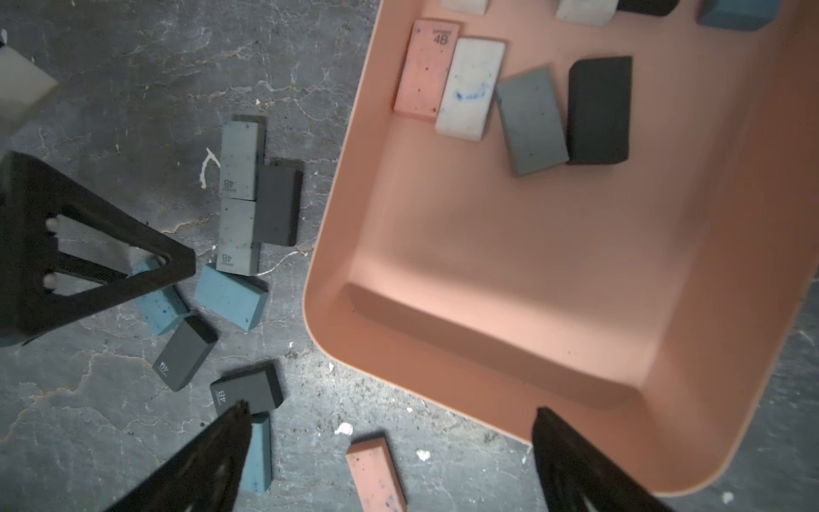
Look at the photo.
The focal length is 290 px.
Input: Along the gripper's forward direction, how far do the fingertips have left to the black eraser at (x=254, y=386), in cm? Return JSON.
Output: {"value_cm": 6.8}
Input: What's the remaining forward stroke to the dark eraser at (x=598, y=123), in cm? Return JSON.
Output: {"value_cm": 8.9}
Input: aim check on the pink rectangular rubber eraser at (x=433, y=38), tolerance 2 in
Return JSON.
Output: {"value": false}
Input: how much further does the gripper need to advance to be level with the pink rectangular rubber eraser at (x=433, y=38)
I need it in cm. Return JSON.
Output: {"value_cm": 12.2}
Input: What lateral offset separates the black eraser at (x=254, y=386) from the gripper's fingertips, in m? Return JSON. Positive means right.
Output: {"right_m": -0.092}
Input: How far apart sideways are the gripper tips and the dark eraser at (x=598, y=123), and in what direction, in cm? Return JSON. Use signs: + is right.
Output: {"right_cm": 9.7}
